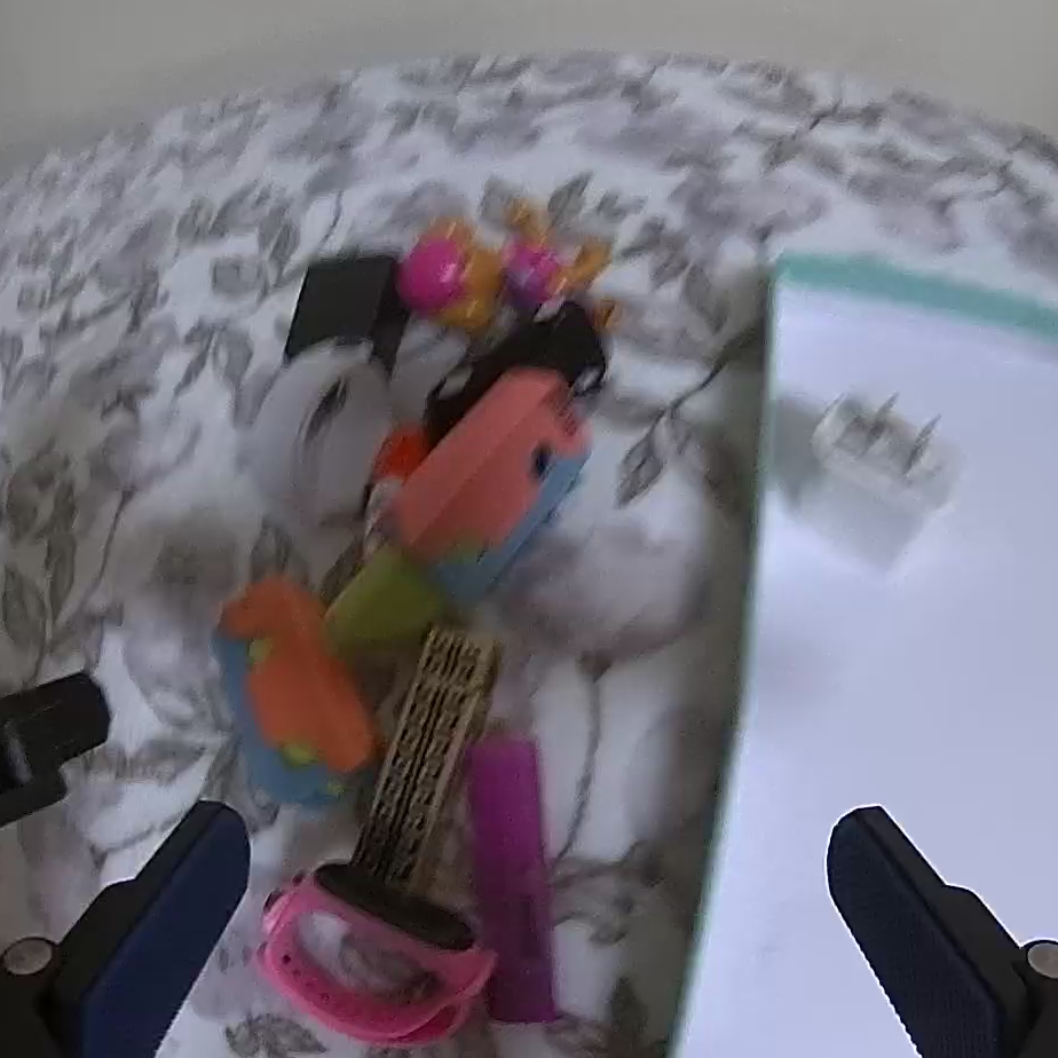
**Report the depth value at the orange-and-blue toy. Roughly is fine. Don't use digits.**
one hundred ninety-eight millimetres

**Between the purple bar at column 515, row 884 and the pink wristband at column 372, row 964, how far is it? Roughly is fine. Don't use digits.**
fifty-three millimetres

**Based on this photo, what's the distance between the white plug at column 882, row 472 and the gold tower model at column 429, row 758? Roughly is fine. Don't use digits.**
one hundred forty-five millimetres

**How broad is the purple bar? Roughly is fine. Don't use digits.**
twenty-two millimetres

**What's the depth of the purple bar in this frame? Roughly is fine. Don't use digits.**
one hundred eighty millimetres

